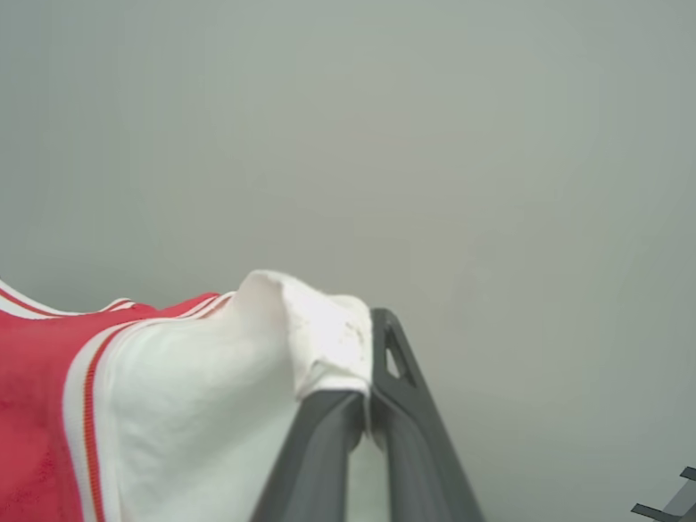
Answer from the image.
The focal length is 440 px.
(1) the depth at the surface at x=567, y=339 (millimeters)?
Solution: 520 mm
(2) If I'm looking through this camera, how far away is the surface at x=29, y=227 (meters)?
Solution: 0.73 m
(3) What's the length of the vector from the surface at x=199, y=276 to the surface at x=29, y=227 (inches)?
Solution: 13 in
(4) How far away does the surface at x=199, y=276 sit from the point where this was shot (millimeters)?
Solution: 654 mm
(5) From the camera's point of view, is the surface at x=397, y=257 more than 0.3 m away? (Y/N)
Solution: Y
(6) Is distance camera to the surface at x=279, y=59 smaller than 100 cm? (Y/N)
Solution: Y
